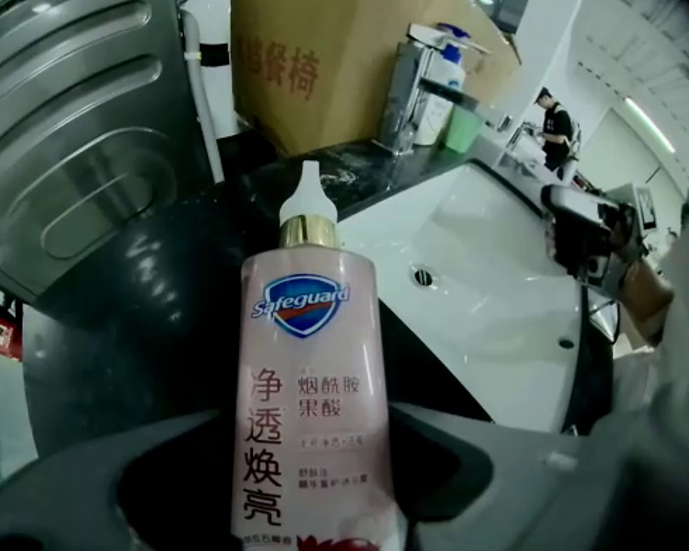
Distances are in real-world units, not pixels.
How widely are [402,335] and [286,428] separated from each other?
0.312 ft

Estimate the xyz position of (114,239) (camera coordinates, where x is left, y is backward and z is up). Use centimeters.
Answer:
(20.5, -12.7, 4.1)

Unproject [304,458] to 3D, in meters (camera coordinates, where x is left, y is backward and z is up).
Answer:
(0.012, -0.060, -0.067)

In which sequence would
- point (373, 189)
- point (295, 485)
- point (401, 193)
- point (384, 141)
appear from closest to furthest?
point (295, 485) → point (373, 189) → point (401, 193) → point (384, 141)

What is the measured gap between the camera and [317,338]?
3.19 inches

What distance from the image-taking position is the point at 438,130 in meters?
0.338

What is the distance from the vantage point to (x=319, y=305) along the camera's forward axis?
0.282 feet

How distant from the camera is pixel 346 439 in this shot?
67 millimetres

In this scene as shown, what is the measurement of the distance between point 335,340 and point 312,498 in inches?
2.46

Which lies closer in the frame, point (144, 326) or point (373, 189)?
point (144, 326)

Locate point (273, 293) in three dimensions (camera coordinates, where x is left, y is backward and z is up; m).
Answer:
(0.030, -0.087, -0.007)

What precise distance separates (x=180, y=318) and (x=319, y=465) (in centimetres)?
12.0

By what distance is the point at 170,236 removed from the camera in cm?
14.3

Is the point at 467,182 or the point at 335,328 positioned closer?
the point at 335,328

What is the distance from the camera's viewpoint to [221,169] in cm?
41.4

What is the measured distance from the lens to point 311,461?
0.060m

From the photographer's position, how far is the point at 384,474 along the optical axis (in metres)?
0.065

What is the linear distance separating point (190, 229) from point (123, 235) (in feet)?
0.237

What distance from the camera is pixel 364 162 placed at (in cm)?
26.1

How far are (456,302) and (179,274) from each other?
406 mm

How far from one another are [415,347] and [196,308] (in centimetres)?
14.8

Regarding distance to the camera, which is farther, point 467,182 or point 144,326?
point 467,182

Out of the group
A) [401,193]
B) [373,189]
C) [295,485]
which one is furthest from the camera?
[401,193]
